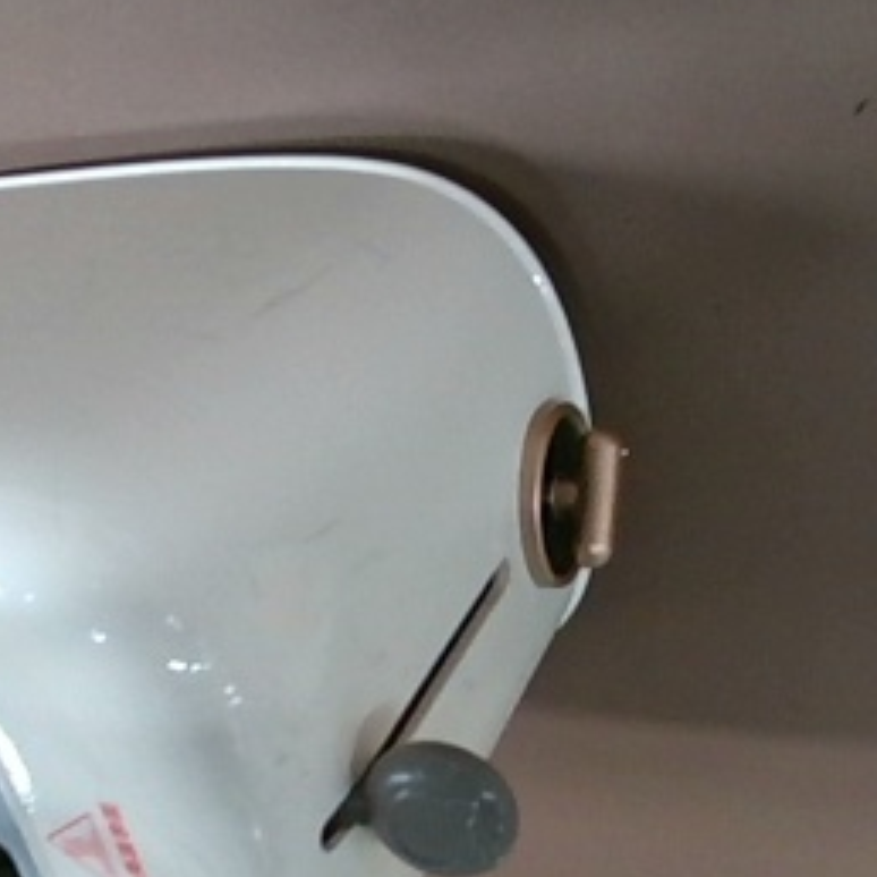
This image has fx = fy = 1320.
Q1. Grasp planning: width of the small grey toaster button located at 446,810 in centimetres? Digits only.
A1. 2.5

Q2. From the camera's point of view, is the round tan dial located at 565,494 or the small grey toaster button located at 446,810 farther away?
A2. round tan dial

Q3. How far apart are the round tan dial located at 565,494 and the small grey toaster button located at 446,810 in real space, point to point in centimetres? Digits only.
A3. 9.7

